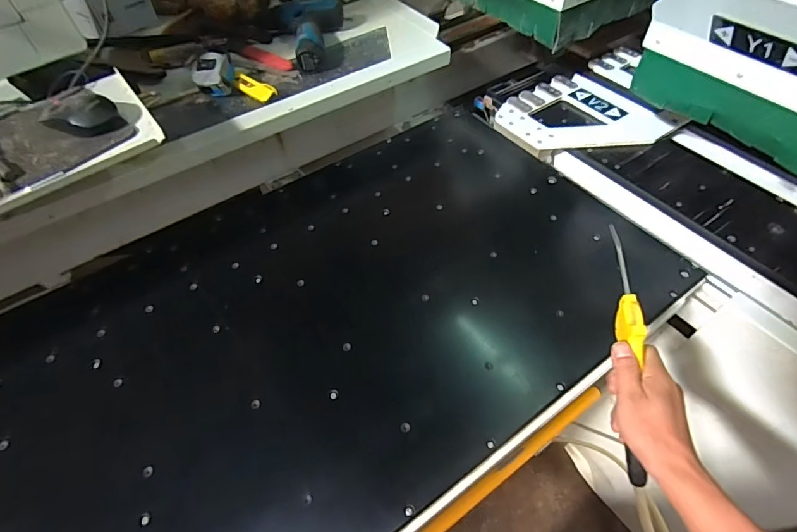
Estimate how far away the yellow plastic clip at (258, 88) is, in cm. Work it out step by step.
Endpoints: (235, 76), (277, 94)
Real size ≈ 8.1 cm
Size in pixels = √((277 - 235)² + (94 - 76)²) = 46 px
Focal length ≈ 430 px
Distance = focal length × real size / size in pixels = 430 × 8.1 / 46 = 75.7 cm
